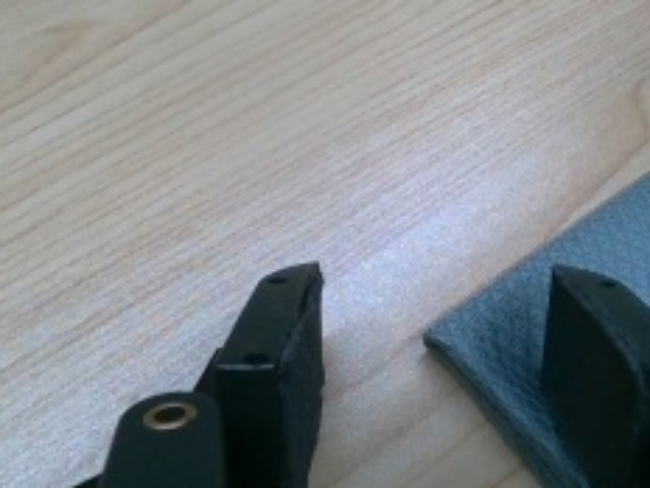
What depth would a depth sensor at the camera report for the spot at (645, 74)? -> 14.4 centimetres
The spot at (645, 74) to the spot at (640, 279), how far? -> 6.8 centimetres
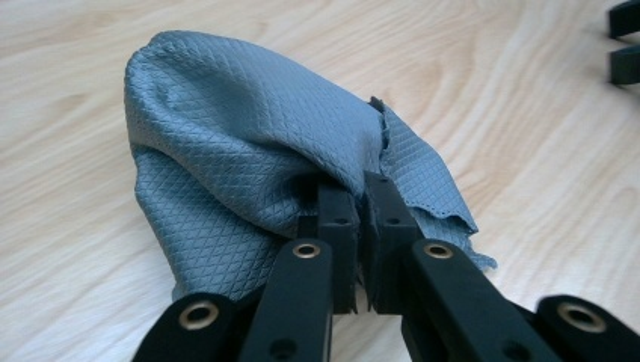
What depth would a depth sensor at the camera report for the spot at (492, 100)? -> 20.2 centimetres
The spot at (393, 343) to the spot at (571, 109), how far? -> 19.0 centimetres
